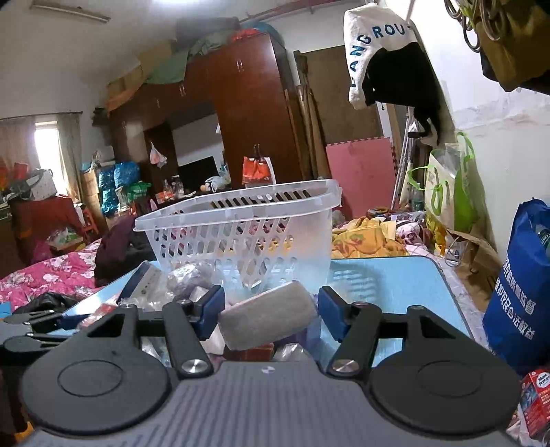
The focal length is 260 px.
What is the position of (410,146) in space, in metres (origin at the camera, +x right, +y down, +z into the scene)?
(0.951, -0.580, 1.528)

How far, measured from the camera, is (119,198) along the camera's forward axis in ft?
9.417

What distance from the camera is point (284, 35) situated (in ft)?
8.081

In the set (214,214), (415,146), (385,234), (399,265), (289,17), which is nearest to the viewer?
(214,214)

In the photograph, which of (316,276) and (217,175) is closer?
(316,276)

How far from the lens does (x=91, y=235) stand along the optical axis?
285.4 centimetres

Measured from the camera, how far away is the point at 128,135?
3.027 metres

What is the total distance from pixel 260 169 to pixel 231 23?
1.906 metres

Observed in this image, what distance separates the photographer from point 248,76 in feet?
7.473

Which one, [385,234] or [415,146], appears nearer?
[385,234]

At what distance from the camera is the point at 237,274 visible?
0.309 metres

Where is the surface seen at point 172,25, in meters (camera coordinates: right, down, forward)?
(-1.284, -2.607, 2.293)

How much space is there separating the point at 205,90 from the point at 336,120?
58.87 inches

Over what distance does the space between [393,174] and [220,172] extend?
2.009 meters

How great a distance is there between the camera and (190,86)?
250.4 cm

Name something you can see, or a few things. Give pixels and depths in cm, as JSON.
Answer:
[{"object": "translucent white plastic basket", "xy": [240, 234], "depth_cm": 28.7}]

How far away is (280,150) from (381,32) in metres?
1.586

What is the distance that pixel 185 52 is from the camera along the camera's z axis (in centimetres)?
236.0
